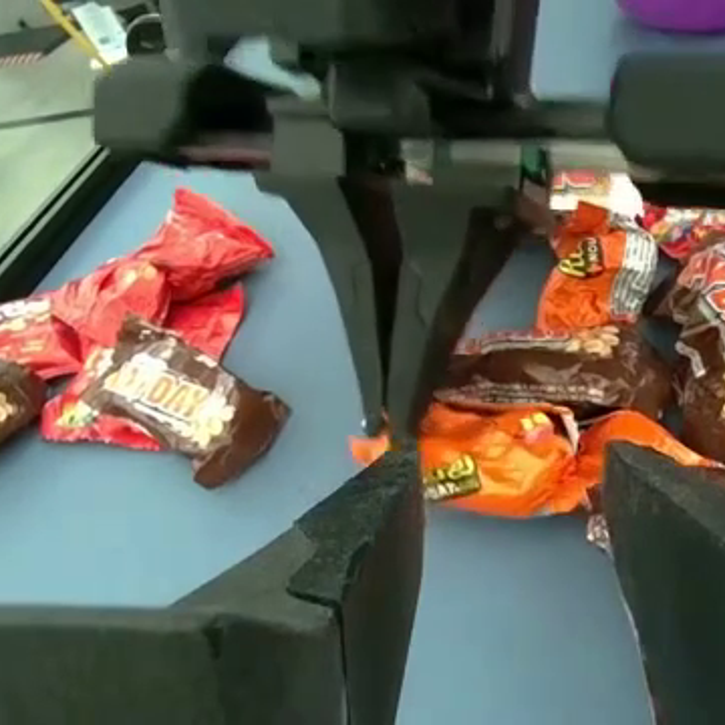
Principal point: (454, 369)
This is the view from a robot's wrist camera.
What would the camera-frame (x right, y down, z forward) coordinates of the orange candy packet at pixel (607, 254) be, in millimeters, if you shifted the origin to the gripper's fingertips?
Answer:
(43, -59, 116)
